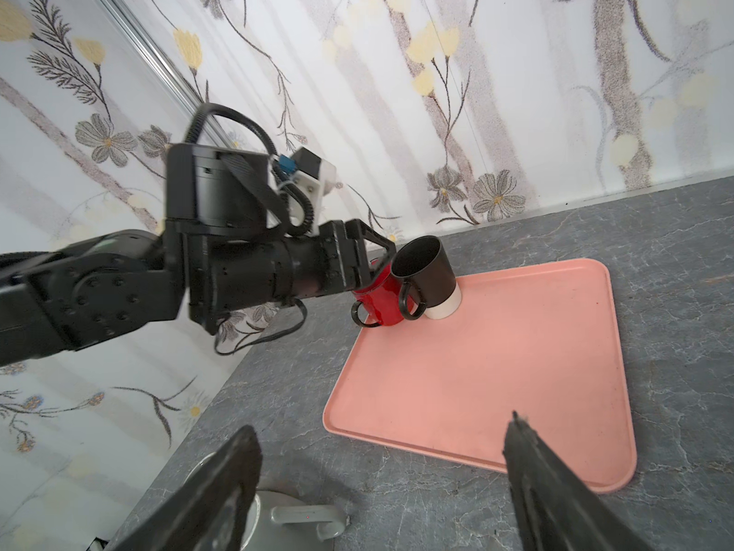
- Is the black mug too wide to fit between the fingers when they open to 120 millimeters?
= no
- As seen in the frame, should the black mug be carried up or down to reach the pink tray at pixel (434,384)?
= down
